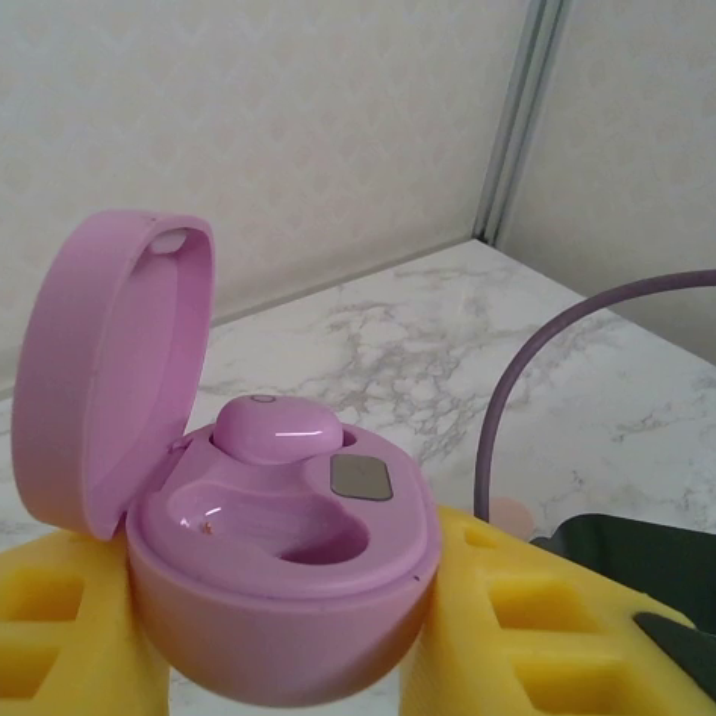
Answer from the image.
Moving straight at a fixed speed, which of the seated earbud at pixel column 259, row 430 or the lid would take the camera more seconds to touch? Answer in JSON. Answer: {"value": "the seated earbud"}
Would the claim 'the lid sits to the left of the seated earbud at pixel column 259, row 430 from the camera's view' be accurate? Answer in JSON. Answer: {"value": "yes"}
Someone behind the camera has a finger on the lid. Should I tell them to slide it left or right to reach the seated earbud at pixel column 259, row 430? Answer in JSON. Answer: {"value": "right"}
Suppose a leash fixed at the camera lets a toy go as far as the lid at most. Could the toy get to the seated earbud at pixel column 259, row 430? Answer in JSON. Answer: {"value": "no"}
